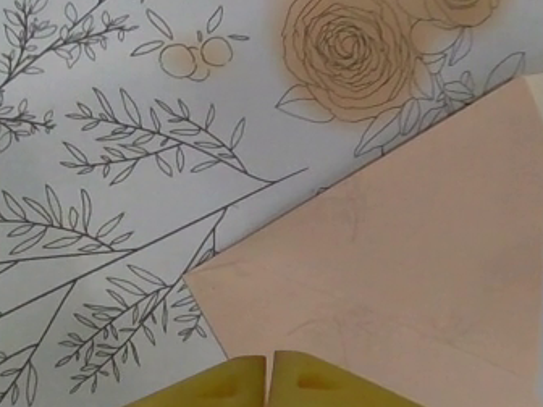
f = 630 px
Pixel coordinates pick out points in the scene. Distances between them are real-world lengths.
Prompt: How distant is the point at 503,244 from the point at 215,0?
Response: Approx. 0.103 m

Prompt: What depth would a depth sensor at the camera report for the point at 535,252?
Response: Approx. 0.178 m

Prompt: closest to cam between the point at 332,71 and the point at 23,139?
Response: The point at 23,139

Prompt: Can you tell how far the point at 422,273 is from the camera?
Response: Approx. 0.169 m

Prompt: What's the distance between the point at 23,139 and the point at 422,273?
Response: Approx. 0.107 m

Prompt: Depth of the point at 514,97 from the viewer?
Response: Approx. 0.184 m

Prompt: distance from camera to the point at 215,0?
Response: Approx. 0.164 m

